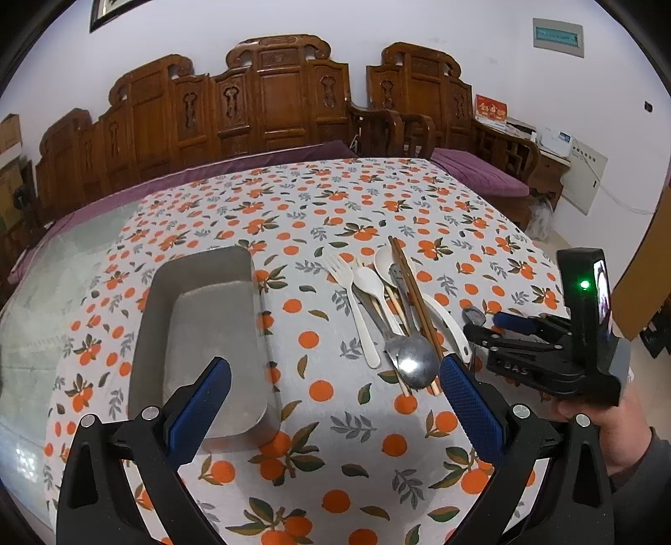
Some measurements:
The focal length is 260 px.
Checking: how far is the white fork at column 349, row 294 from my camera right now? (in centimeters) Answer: 29.8 centimeters.
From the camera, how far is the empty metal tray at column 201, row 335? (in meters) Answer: 0.252 meters.
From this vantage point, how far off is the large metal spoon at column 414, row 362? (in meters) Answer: 0.222 meters.
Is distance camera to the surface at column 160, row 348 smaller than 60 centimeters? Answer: Yes.
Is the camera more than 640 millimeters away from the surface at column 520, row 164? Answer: Yes.
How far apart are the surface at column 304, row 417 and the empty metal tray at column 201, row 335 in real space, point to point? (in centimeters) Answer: 14.3 centimeters.
